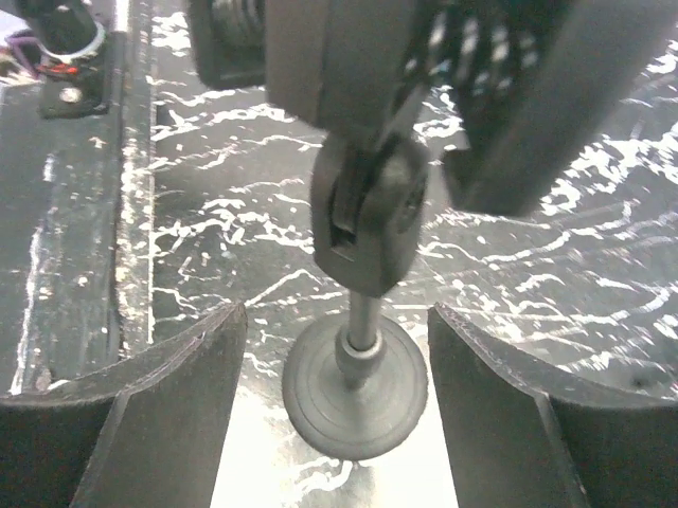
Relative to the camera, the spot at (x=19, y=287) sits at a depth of 35.1 centimeters.
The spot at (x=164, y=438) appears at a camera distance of 8.2 centimeters.
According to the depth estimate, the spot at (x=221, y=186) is 39.1 centimeters from the camera.
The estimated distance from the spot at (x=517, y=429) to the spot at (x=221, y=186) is 36.1 centimeters.
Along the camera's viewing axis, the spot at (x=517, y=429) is 7.5 centimeters out.
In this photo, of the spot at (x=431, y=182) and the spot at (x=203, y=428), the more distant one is the spot at (x=431, y=182).
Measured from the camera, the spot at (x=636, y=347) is 32.6 centimeters away.
